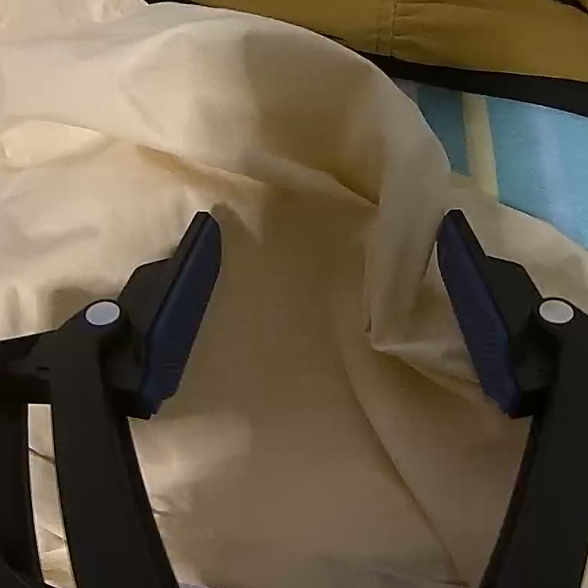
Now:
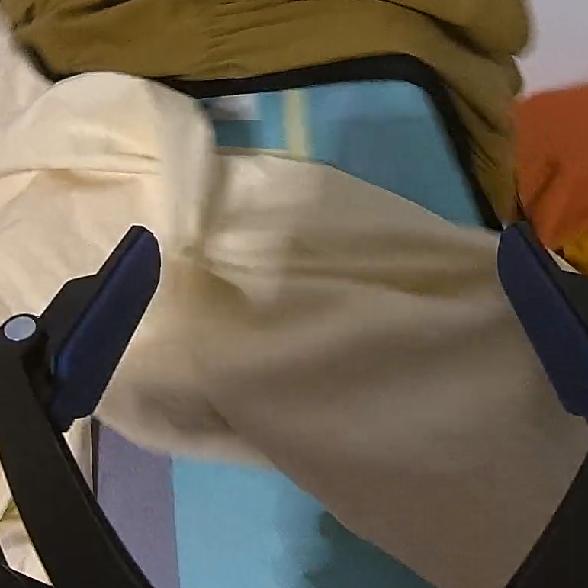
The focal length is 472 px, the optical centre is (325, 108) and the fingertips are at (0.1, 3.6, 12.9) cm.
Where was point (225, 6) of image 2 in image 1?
out of view
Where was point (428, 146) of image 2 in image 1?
out of view
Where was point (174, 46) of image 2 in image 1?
out of view
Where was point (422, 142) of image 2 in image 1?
out of view
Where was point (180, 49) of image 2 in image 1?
[341, 2]
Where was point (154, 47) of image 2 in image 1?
out of view
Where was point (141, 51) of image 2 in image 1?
out of view
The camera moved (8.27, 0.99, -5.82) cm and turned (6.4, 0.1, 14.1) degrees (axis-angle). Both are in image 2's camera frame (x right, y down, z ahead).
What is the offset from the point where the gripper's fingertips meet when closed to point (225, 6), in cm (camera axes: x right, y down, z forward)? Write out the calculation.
Same point in image 1: out of view, so can't triangulate
Depth by eye ≈ 23.5 cm
Right of the camera ≈ -5.2 cm
Down from the camera ≈ -5.2 cm
From the fingertips = (right, down, depth) - fingertips = (-5.2, -5.2, 23.5) - (0.1, 3.6, 12.9) = (-5.3, -8.8, 10.6) cm
Between the fingers? no
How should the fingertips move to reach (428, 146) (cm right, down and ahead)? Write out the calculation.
Same point in image 1: out of view, so can't triangulate
Depth by eye ≈ 19.2 cm
Right of the camera = (x - centre x) · depth / focal length = (428 - 325) · 19.2 / 472 = 4.2 cm
Down from the camera = (y - centre y) · depth / focal length = (146 - 108) · 19.2 / 472 = 1.5 cm
From the fingertips = (right, down, depth) - fingertips = (4.2, 1.5, 19.2) - (0.1, 3.6, 12.9) = (4.1, -2.1, 6.3) cm
Between the fingers? no
